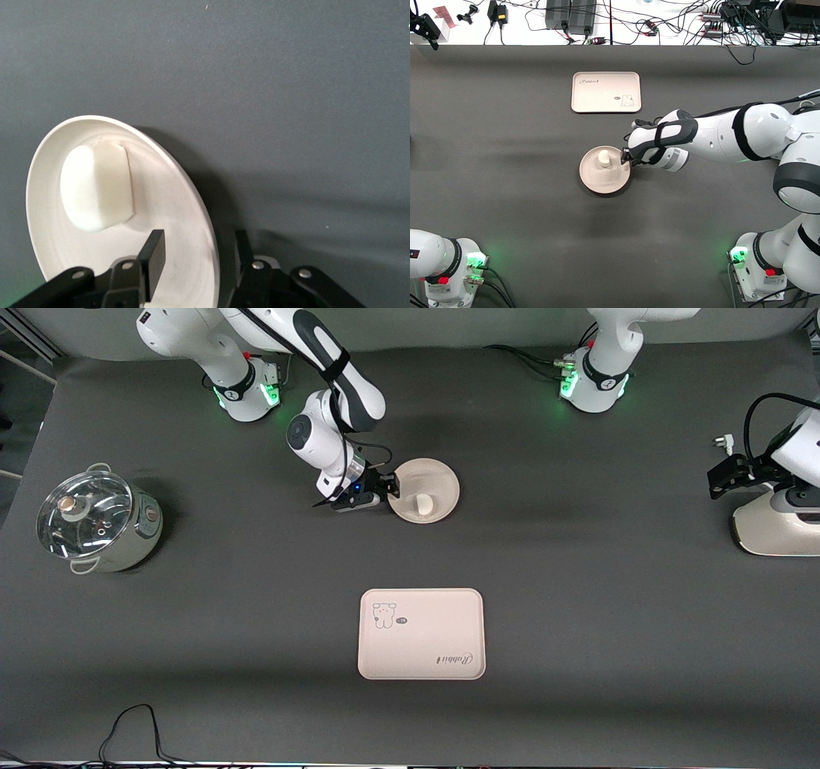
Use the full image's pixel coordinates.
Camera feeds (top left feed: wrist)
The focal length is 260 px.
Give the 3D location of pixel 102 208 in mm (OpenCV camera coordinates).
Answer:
(-69, 37, 175)

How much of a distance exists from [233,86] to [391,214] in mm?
112

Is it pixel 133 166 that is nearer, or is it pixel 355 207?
pixel 355 207

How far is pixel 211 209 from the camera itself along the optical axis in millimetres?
182

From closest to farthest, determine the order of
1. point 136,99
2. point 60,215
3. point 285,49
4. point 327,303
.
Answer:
point 327,303 < point 285,49 < point 136,99 < point 60,215

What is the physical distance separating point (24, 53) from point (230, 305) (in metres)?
0.28

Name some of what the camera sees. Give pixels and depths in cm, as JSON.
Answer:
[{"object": "plate", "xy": [175, 195], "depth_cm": 17.8}, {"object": "bun", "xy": [95, 188], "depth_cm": 17.2}]

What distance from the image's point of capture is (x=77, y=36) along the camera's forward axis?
0.21 metres

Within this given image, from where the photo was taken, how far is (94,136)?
0.21 metres

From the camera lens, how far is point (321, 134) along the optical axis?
0.14m

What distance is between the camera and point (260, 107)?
15.6 cm

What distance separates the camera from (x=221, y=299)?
0.19 metres

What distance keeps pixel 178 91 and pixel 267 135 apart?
6.8 centimetres

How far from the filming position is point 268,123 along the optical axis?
155 millimetres

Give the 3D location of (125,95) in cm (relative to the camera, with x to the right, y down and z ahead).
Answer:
(-6.1, -4.5, 20.0)

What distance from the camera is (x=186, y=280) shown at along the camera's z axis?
184 mm

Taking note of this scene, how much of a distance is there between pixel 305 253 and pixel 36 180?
8.92 inches

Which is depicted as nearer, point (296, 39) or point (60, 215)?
point (296, 39)
